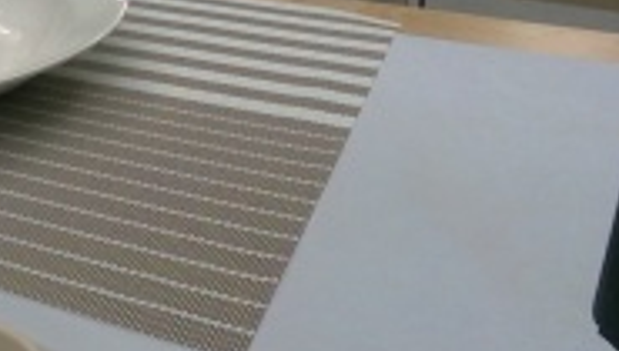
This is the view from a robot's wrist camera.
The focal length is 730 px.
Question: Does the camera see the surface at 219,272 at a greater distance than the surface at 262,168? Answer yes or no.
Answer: no

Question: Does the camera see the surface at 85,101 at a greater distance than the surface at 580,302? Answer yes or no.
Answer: yes

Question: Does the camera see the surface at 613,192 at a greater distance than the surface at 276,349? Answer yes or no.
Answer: yes

